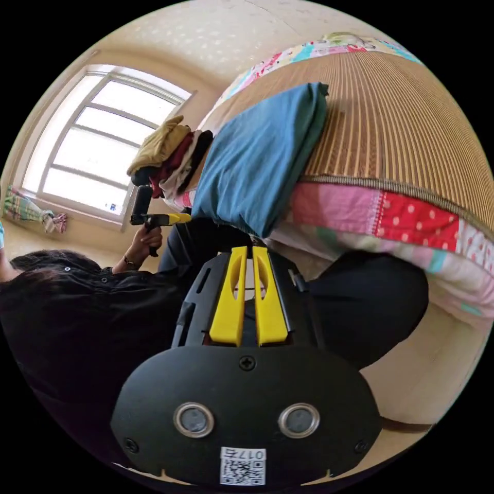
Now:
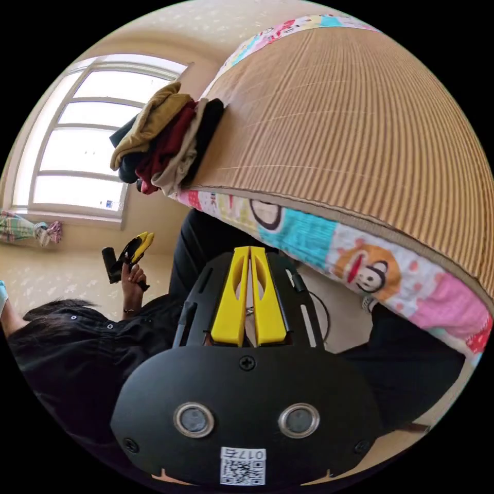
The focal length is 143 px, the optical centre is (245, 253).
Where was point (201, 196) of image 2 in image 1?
[191, 195]
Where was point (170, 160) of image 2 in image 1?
[173, 171]
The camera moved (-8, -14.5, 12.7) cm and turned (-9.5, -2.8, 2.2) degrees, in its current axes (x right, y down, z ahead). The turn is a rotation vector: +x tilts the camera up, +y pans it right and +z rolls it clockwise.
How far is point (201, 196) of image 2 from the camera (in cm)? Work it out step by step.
Same point in image 1: (191, 195)
Lens distortion: too large to triangulate
Depth ≈ 30.7 cm
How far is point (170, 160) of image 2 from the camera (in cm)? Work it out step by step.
Same point in image 1: (173, 171)
Lens distortion: too large to triangulate
Depth ≈ 30.3 cm
